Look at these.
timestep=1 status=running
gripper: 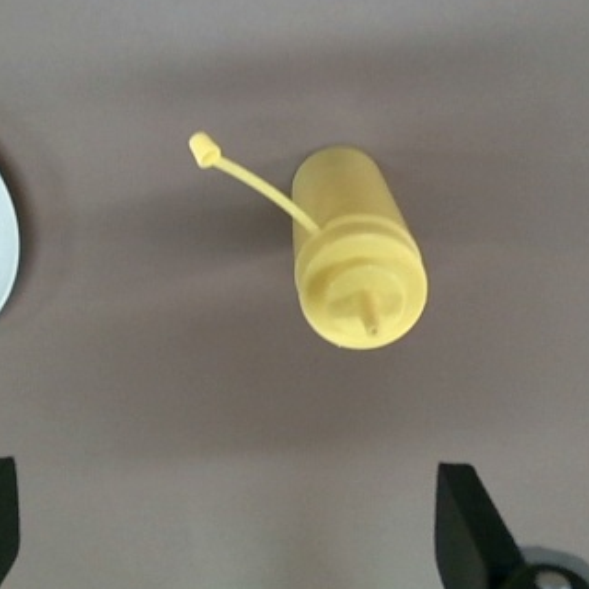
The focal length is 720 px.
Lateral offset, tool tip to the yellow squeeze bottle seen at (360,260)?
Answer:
Right by 4.9 cm.
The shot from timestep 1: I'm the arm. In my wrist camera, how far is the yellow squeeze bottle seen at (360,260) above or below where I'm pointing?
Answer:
Up by 2.0 cm.
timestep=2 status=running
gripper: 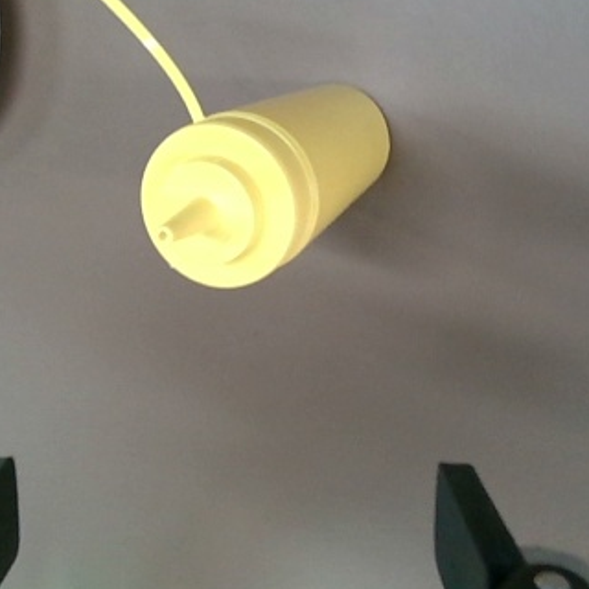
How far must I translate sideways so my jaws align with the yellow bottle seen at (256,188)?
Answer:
Right by 0.3 cm.
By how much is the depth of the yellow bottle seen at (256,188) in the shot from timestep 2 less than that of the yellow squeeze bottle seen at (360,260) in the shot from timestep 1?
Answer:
8.5 cm.
